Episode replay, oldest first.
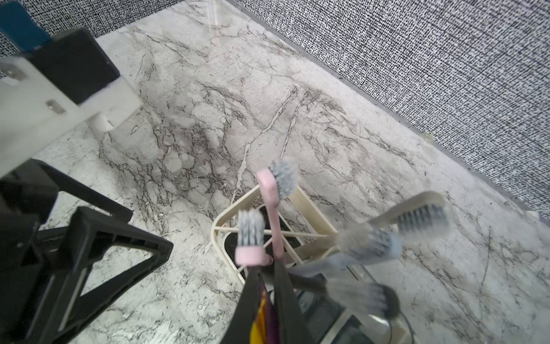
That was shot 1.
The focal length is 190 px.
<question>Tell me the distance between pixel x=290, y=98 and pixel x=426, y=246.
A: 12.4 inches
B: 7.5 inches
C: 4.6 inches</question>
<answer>A</answer>
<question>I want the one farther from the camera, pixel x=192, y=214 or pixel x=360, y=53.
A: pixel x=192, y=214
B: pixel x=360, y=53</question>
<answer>B</answer>
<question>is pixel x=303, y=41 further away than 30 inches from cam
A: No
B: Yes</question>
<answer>A</answer>
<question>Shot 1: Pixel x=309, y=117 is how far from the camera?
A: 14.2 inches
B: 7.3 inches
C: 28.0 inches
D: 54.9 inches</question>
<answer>A</answer>
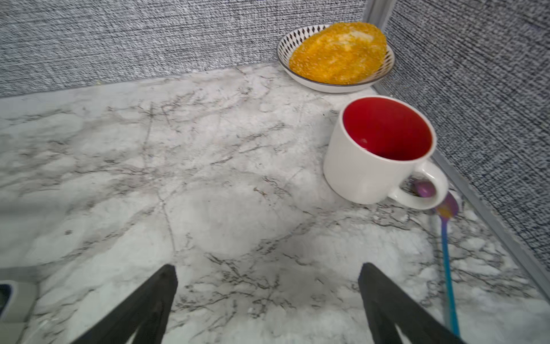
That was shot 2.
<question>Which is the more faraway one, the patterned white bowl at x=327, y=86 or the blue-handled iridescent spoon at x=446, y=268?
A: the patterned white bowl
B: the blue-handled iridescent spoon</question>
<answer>A</answer>
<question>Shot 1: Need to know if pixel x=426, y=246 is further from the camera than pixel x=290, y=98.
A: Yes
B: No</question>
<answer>B</answer>
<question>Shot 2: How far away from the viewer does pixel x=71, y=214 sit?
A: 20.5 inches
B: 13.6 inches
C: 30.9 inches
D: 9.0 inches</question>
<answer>D</answer>
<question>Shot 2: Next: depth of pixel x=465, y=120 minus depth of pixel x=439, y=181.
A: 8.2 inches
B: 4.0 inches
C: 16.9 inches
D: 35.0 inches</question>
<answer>B</answer>
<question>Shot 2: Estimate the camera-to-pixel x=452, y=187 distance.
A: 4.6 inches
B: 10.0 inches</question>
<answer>B</answer>
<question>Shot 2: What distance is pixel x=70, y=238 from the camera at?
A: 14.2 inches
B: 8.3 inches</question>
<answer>B</answer>
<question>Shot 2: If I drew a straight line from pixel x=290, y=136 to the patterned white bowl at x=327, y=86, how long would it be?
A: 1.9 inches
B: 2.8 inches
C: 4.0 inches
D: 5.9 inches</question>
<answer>C</answer>
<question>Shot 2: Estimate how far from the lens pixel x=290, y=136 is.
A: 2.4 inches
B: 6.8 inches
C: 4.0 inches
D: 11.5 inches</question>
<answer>D</answer>
